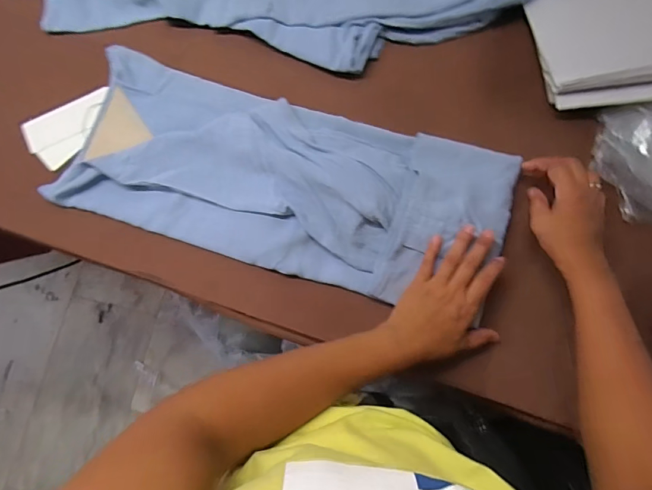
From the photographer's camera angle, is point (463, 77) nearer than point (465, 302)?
No

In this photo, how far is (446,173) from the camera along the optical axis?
0.459m

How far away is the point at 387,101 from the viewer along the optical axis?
20.47 inches

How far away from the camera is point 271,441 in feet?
1.050

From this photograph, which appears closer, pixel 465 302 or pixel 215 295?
pixel 465 302

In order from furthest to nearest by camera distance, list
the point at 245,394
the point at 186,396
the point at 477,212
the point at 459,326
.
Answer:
the point at 477,212, the point at 459,326, the point at 245,394, the point at 186,396

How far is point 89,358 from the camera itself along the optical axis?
4.305 ft

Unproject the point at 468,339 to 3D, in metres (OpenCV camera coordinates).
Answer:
(0.153, 0.102, 0.418)

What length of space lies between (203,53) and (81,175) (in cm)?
22.4

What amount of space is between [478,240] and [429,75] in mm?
239

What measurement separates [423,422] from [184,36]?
55.2 centimetres

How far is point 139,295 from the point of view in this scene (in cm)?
134.5

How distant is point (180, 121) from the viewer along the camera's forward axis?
1.580ft

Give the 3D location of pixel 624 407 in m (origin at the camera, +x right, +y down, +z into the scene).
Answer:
(0.244, 0.132, 0.317)

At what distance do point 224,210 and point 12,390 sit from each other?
4.645 feet

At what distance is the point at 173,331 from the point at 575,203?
1277 millimetres

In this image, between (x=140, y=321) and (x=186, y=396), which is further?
(x=140, y=321)

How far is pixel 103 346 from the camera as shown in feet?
4.327

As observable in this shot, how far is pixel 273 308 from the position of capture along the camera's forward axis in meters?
0.481

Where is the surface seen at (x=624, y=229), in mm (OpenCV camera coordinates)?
(354, -19, 461)

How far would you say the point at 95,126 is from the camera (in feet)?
1.660

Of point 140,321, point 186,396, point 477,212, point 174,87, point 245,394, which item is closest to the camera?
point 186,396

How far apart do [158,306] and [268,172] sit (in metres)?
1.064
